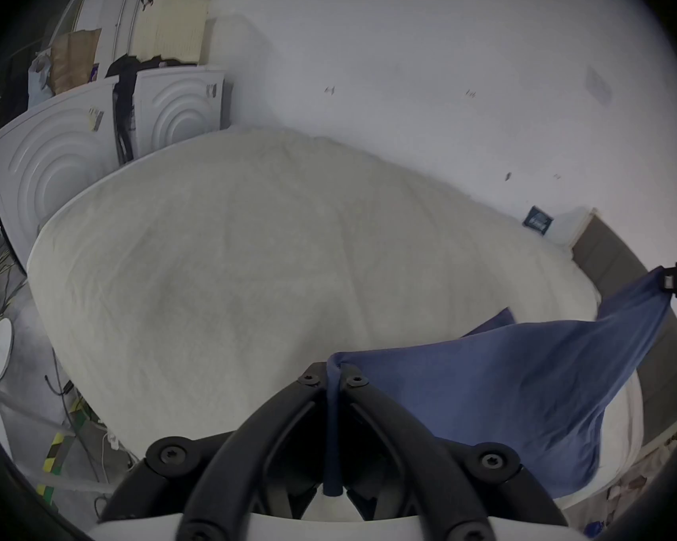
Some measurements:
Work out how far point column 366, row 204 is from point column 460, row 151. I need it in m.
They're about 0.736 meters apart.
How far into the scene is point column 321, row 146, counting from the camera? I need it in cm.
The depth is 85.4 centimeters.
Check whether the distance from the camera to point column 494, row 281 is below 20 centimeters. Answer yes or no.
No
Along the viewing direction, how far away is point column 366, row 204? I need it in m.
Estimated at 0.525 meters.
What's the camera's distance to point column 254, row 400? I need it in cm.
19.2 centimeters, roughly.
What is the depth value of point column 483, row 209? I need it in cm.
It's roughly 80.2 centimeters from the lens.
